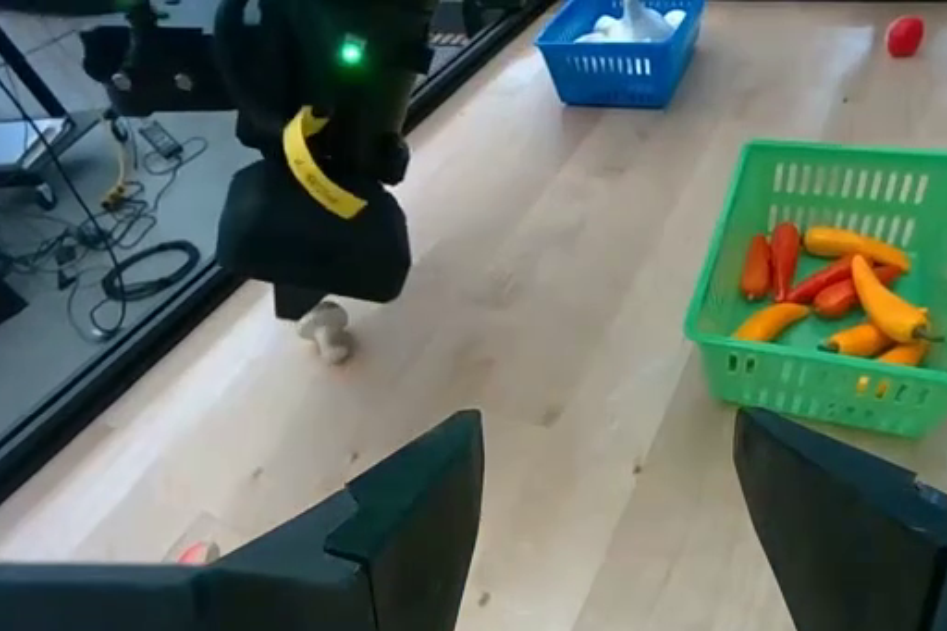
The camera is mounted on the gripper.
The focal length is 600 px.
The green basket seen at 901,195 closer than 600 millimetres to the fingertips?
Yes.

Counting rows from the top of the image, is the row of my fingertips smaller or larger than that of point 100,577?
Smaller.

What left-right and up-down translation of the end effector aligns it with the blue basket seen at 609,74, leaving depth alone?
34 millimetres right; 90 millimetres up.

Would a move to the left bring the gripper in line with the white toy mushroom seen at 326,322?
Yes.

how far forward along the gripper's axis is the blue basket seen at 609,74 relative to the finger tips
About 415 millimetres.

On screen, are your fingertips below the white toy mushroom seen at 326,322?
Yes.

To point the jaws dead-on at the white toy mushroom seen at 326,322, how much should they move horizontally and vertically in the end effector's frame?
137 millimetres left; 51 millimetres down.

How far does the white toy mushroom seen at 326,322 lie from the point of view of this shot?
About 337 millimetres.

